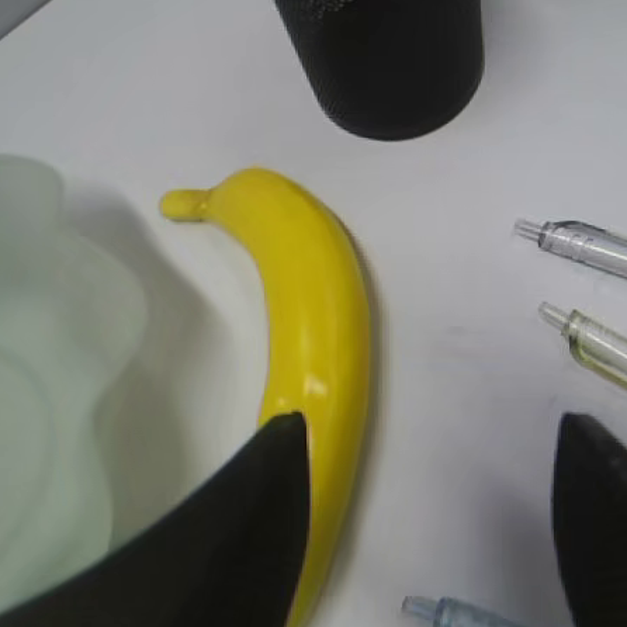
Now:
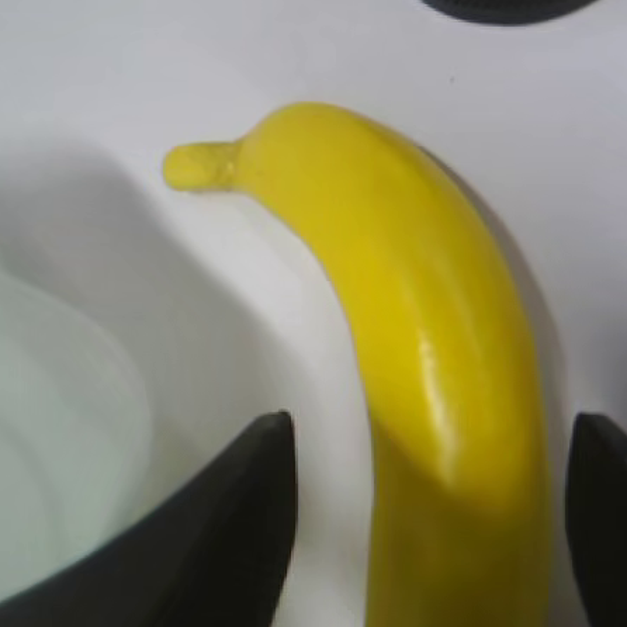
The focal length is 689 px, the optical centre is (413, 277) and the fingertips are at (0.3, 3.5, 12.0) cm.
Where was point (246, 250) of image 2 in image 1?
[207, 259]
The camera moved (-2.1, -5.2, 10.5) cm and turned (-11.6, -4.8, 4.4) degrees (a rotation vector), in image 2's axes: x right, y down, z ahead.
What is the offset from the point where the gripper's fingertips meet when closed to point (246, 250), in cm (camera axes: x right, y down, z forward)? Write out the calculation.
In image 1: (207, 259)
Lens distortion: small
Without the rotation = (207, 259) rotated by (11.6, 4.8, -4.4) degrees = (258, 133)
Disparity in y = 133 - 250 = -117 px
Pixels from centre = 133 - 277 = -144 px
Depth = (focal length · move down - pixels from centre · move ahead) / disparity = (689 · (-5.2) - (-144) · 10.5) / (-117) = (-3582.8 - (-1512)) / (-117) = -2070.8 / (-117) = 17.7 cm
Right of the camera = (x - centre x) · depth / focal length = (246 - 413) · 17.7 / 689 = -4.3 cm
Down from the camera = (y - centre y) · depth / focal length = (250 - 277) · 17.7 / 689 = -0.7 cm
From the fingertips = (right, down, depth) - fingertips = (-4.3, -0.7, 17.7) - (0.3, 3.5, 12.0) = (-4.6, -4.2, 5.7) cm
Between the fingers? no
